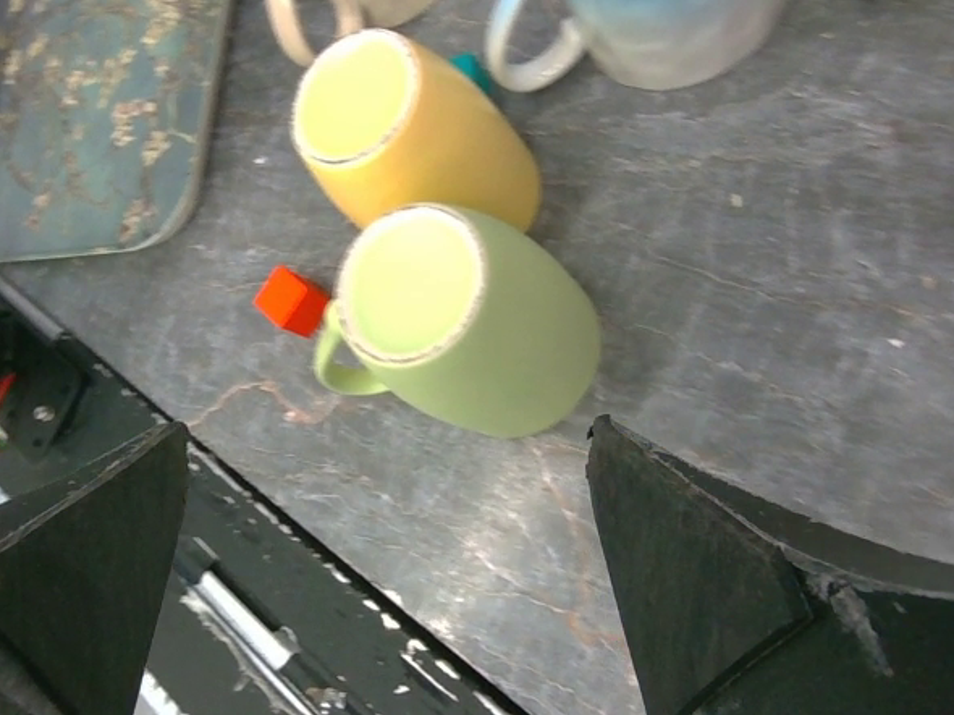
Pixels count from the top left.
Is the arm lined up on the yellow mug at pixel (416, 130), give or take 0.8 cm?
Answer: no
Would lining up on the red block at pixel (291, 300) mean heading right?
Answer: no
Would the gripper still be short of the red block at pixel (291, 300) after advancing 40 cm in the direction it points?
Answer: no
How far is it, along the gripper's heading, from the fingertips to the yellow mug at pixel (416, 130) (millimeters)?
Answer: 140
